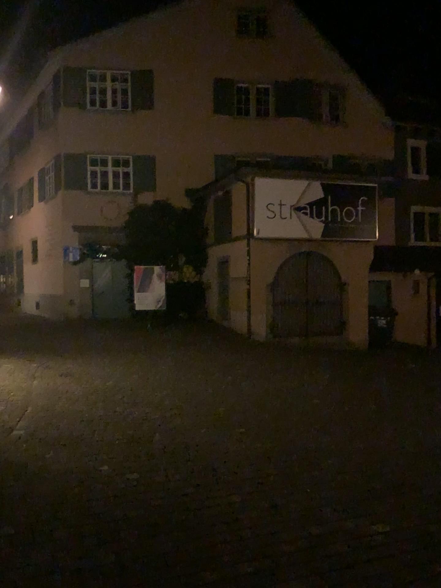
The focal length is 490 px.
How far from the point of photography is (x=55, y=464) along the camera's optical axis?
3.77 meters

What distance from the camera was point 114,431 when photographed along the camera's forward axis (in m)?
4.58

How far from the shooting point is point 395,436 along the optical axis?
483 cm

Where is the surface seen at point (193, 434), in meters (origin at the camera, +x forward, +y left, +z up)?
(4.68, 0.25, -1.40)

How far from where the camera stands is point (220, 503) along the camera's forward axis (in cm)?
327

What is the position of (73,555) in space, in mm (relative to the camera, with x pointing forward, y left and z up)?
(2564, 766, -1406)

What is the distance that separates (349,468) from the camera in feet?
13.1

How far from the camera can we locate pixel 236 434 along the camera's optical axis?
4.75m

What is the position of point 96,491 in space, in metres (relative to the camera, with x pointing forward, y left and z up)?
(3.34, 0.84, -1.39)

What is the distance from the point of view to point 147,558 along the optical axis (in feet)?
8.44

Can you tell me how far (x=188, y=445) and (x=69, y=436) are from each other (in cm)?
108

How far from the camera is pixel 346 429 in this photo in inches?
196

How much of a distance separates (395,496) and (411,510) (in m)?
0.20

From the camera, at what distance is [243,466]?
3.94 m

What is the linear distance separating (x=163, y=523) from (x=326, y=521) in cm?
102
